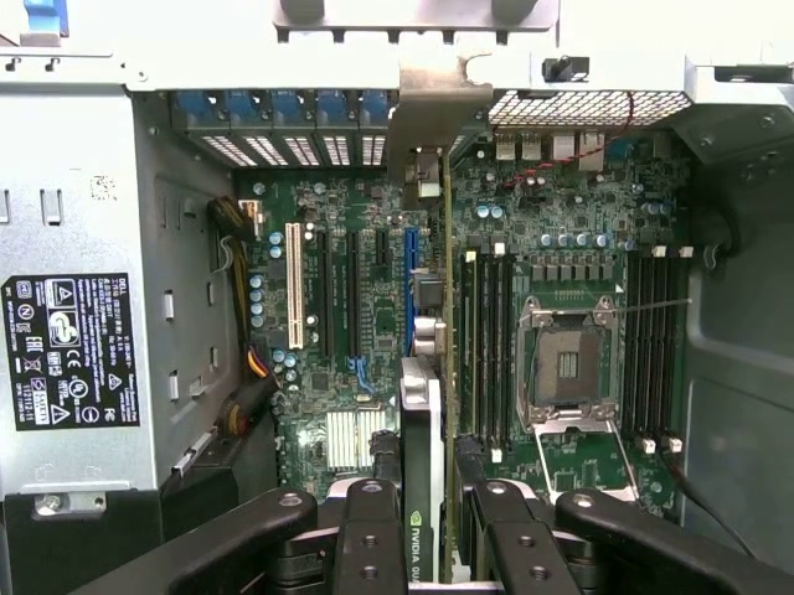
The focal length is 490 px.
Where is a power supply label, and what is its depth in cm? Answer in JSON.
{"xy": [67, 321], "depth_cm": 19.7}
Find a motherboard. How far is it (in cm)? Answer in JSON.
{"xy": [568, 251], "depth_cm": 35.4}
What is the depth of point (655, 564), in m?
0.085
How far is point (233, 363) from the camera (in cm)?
32.9
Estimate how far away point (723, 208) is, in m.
0.326
